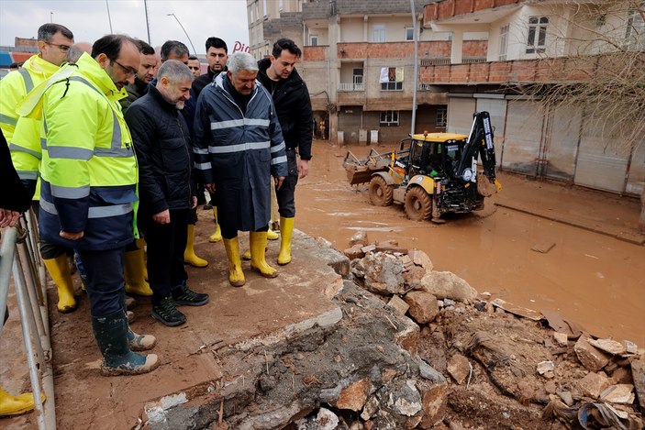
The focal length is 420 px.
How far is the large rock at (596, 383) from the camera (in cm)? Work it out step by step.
Opposite edges: (583, 394), (604, 373)
Real size ≈ 32.2 cm
Apparent size = √((604 - 583)² + (394 - 373)²) = 30 px
Depth = focal length · real size / apparent size = 420 · 32.2 / 30 = 450.8 cm
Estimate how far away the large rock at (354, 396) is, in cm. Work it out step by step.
Opposite edges: (364, 378), (346, 410)
Real size ≈ 27.5 cm
Apparent size = √((364 - 346)² + (410 - 378)²) = 37 px
Depth = focal length · real size / apparent size = 420 · 27.5 / 37 = 312.2 cm
